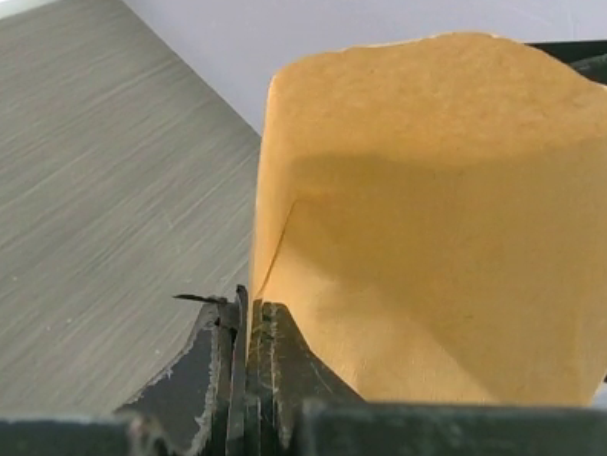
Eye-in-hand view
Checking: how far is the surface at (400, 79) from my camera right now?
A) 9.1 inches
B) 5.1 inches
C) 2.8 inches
B
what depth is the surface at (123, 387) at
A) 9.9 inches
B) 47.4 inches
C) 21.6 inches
C
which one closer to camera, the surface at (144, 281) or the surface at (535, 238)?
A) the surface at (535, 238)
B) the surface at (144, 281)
A
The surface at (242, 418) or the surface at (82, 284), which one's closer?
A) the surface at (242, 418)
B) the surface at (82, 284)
A
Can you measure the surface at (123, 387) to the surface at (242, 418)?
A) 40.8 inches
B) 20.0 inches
B
